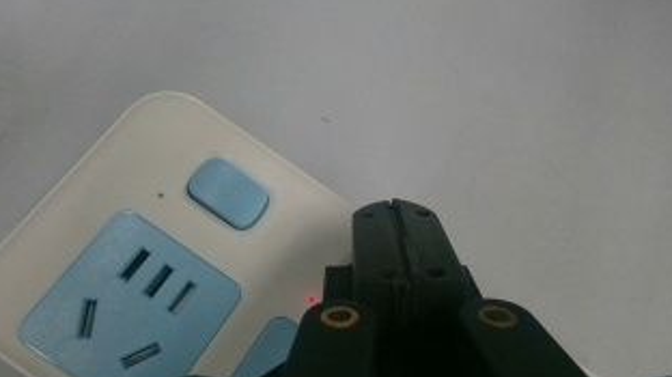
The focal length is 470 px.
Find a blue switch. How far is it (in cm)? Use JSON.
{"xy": [227, 190], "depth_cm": 11.1}
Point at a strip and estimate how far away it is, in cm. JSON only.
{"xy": [93, 285], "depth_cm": 10.2}
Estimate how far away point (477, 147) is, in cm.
16.1
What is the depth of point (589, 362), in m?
0.149
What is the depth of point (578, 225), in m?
0.161
